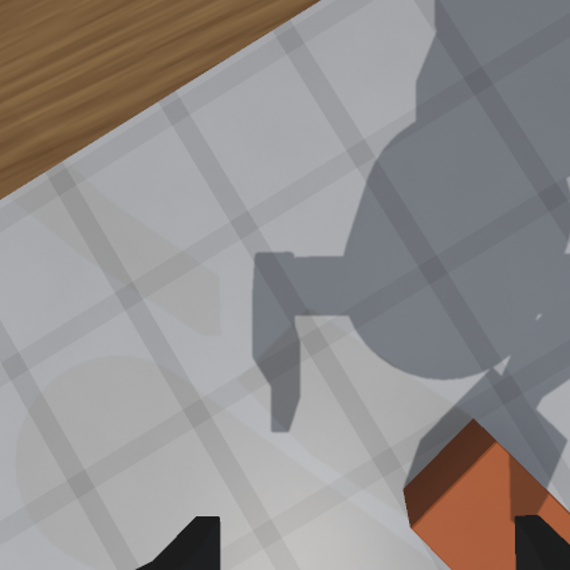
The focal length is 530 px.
1. Would the hand remain short of pixel (32, 111) following a 10 centimeters forward move along its axis?
no
2. Would the hand remain short of pixel (61, 378) following a 13 centimeters forward move along its axis?
no
3. Would the hand remain short of pixel (11, 352) following a 3.5 centimeters forward move along its axis?
yes
4. Would the hand remain short of the cube following a 5.4 centimeters forward move along its axis?
no
5. Distance and direction, both horizontal and vertical, from the gripper's aim to the cube? Report lengths in centimeters. A rough figure will do. Use a full sentence.
The lateral and vertical move bringing the gripper in line with the cube is 4 centimeters to the right and 0 centimeters up.
6. Say whether the arm needs to shift left or right to align with pixel (61, 378). Use a full sentence.
Pixel (61, 378) is positioned to the gripper's left.
7. Is pixel (11, 352) on the left or right of the gripper as seen in the photo? Use a full sentence.
Relative to the end effector, pixel (11, 352) falls on the left.
